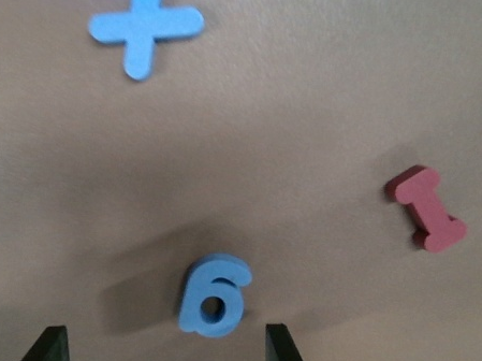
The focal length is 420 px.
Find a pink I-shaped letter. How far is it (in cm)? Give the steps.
Location: (412, 189)
Edge pixels: (405, 171), (449, 246)
Span in the image = √((449 − 405)² + (246 − 171)²) = 87 px
True span ≈ 3.3 cm
Depth = focal length × true span ÷ span in the image = 420 × 3.3 ÷ 87 = 15.9 cm
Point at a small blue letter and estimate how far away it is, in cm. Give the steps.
Location: (219, 275)
Edge pixels: (205, 335), (225, 254)
Span in the image = √((225 − 205)² + (335 − 254)²) = 83 px
True span ≈ 3.3 cm
Depth = focal length × true span ÷ span in the image = 420 × 3.3 ÷ 83 = 16.7 cm
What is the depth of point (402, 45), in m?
0.144
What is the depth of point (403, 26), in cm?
14.3
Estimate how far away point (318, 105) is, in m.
0.149
